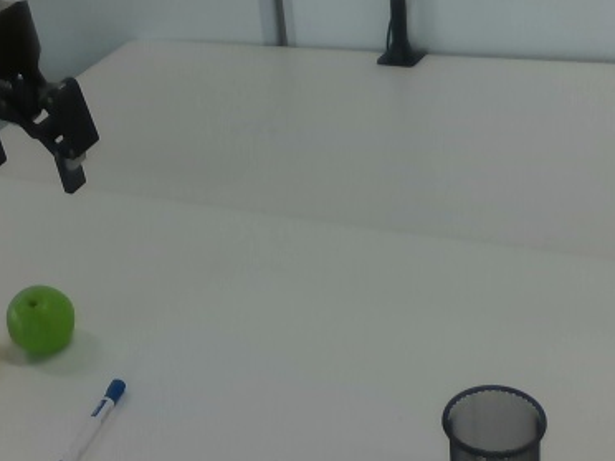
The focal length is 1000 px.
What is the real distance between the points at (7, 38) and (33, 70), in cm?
3.7
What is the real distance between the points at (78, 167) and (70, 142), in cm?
4.0
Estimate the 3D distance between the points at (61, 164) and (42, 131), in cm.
3.4
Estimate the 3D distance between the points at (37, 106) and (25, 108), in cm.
0.9
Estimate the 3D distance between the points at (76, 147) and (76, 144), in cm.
0.3
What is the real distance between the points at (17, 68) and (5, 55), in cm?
1.5
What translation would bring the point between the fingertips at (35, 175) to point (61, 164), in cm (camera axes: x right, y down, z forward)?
3.3, -0.5, -4.9
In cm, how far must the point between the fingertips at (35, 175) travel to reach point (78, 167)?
6.1
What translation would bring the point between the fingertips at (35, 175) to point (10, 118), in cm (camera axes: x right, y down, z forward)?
-0.8, -4.3, -5.4
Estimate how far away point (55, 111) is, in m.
0.787
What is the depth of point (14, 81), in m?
0.793
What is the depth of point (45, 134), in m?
0.813
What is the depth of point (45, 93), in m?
0.792
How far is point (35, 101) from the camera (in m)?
0.799
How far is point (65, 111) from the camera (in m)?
0.788
